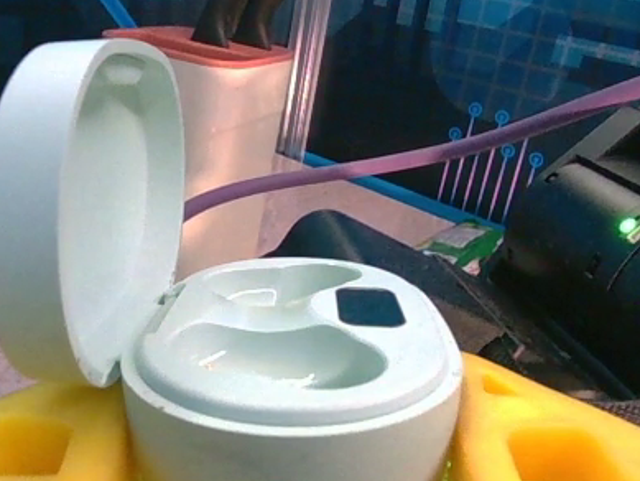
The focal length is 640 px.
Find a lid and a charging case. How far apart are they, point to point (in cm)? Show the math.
Lid: at (84, 163), depth ≈ 7.9 cm
Charging case: at (359, 399), depth ≈ 5.9 cm
Gap across the image ≈ 3.8 cm
Depth gap = 7.9 − 5.9 = 2.0 cm
Total distance = √(gap across the image² + depth gap²) = √(3.8² + 2.0²) = 4.3 cm
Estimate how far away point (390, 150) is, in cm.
91.7
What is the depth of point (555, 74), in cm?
76.2
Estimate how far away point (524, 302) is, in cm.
20.7
